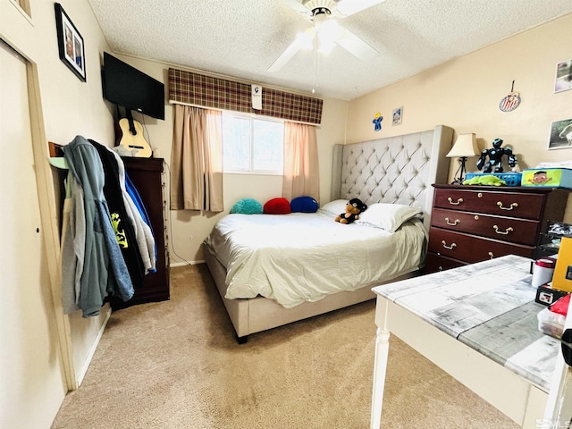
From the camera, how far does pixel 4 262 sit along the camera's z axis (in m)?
0.84

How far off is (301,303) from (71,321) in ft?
4.39

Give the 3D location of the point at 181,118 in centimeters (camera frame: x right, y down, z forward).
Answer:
(-125, -115, 279)

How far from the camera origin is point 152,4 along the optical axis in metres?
1.75

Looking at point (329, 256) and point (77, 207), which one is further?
point (329, 256)

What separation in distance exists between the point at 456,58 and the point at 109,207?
10.8 feet

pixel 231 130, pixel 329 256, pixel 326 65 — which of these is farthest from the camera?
pixel 231 130

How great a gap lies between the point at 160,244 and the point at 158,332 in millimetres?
718

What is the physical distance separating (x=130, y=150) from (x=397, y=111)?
3076 mm

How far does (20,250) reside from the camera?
0.93 metres

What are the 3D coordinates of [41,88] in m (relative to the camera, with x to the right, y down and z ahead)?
(-1.13, -0.58, 1.08)

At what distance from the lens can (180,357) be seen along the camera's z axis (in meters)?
1.47

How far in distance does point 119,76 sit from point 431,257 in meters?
3.35

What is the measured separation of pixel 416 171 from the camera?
8.59ft

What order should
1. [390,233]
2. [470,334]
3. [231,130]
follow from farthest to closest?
1. [231,130]
2. [390,233]
3. [470,334]

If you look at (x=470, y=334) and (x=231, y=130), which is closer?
(x=470, y=334)

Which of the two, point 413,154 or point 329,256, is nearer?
point 329,256

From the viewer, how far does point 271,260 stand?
159 cm

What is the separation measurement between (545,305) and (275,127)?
322 cm

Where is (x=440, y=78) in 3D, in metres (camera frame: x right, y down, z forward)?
(1.64, -1.45, 2.48)

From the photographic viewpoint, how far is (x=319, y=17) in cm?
148

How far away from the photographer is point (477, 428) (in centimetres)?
108

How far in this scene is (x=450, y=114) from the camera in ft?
7.92
